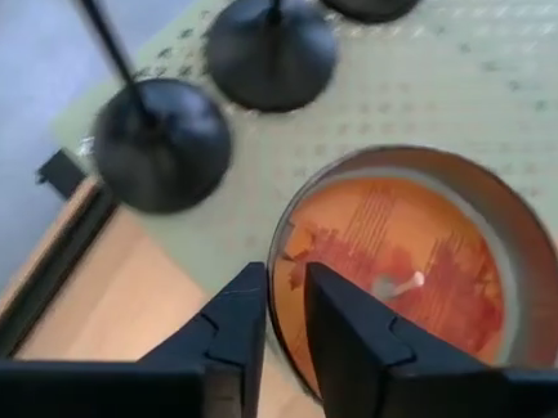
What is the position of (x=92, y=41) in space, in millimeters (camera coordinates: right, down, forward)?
(-601, -539, 1289)

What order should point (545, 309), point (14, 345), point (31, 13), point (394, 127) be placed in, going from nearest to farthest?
1. point (545, 309)
2. point (394, 127)
3. point (14, 345)
4. point (31, 13)

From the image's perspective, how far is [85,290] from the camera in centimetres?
31.2

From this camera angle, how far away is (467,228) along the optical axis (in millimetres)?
129

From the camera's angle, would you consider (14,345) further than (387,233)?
Yes

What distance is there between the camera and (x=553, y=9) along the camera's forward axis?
0.761ft

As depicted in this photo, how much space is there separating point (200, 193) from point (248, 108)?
50mm

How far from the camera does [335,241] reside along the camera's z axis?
120 millimetres

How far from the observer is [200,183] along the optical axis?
19.2 centimetres

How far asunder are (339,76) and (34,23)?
1463 millimetres

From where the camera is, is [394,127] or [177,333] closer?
[177,333]

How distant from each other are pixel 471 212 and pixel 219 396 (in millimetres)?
112

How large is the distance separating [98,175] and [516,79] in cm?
21.4

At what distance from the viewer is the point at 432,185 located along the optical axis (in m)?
0.129

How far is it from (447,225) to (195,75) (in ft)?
0.480

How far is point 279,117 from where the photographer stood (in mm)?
210

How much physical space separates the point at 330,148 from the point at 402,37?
0.244ft

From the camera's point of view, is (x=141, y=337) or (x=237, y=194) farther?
(x=141, y=337)

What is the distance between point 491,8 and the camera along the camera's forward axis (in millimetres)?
230

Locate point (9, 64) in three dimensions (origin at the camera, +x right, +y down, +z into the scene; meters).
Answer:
(-0.858, -0.461, 1.253)

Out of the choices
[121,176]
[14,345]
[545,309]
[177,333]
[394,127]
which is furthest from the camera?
[14,345]

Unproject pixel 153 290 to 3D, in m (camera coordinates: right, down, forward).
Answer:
(-0.097, 0.063, 0.316)

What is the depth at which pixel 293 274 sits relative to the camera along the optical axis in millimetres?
112
